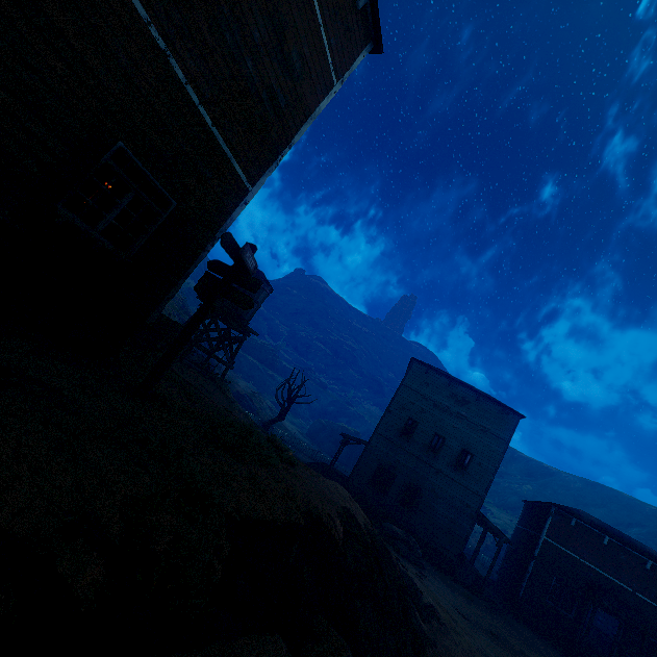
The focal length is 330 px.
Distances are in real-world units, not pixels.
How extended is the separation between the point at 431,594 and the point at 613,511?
2597 inches

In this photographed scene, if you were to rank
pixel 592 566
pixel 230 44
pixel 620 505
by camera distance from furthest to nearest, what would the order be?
pixel 620 505 → pixel 592 566 → pixel 230 44

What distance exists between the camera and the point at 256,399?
42.8 meters

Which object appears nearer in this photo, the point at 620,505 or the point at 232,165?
the point at 232,165

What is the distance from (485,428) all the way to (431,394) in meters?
4.14

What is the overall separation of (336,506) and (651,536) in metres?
70.1

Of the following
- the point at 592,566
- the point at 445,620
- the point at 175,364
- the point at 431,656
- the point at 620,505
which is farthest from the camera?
the point at 620,505

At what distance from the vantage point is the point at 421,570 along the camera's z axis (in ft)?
57.3

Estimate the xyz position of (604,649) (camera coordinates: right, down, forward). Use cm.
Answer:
(1886, 2200, 2273)

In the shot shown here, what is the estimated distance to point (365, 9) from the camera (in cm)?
897

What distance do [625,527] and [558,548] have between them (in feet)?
163

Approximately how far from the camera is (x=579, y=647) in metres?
18.1

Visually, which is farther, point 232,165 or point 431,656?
point 431,656

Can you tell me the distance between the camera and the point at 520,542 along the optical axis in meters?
25.0

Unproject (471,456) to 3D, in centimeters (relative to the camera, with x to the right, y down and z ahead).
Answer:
(964, 872, 2255)

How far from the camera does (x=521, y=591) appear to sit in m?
20.6

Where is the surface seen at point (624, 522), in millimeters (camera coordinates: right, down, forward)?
(48852, 32145, 55001)

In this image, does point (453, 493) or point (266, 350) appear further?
point (266, 350)

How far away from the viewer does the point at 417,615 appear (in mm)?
9627

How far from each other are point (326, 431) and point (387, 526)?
35571mm

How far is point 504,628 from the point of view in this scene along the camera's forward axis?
16.2m

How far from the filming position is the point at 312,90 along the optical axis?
858cm

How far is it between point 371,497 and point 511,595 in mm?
11265
